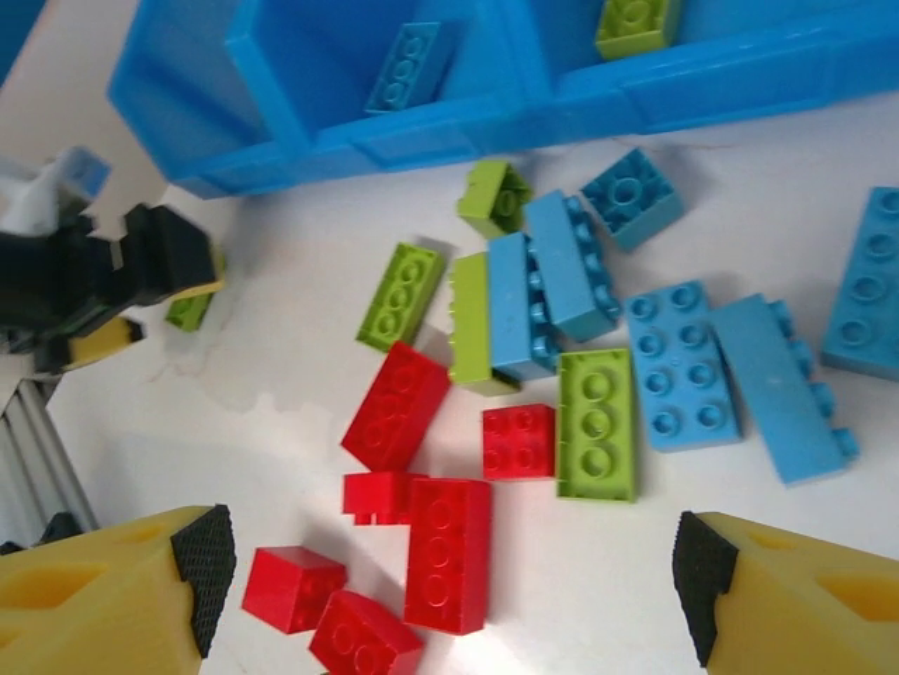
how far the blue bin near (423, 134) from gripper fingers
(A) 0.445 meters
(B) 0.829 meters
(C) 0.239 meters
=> C
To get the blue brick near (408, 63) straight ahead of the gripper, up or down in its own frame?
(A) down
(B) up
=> B
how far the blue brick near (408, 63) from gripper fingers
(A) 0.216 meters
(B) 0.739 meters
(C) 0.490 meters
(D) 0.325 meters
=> D
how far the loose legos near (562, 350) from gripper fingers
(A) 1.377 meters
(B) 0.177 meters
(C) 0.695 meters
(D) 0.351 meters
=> B
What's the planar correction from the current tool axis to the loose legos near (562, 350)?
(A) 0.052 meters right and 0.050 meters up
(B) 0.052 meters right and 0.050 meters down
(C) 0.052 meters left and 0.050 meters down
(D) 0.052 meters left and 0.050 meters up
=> B
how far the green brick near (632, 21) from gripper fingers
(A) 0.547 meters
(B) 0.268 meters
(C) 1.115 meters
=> B
